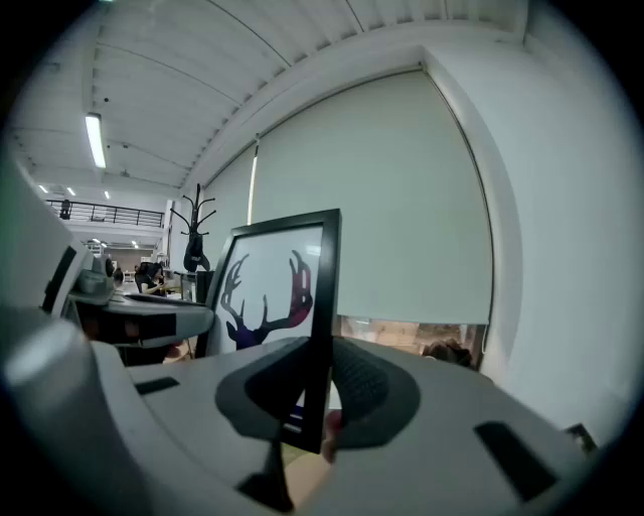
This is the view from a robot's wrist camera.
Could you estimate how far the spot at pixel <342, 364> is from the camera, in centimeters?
9.0 centimeters

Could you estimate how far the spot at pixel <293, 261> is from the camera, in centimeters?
13.8 centimeters

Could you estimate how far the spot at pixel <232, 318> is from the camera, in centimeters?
13.4 centimeters

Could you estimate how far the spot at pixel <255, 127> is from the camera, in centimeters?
128.1 centimeters

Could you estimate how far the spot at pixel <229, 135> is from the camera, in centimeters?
135.2 centimeters

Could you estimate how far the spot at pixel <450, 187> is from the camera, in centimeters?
58.9 centimeters

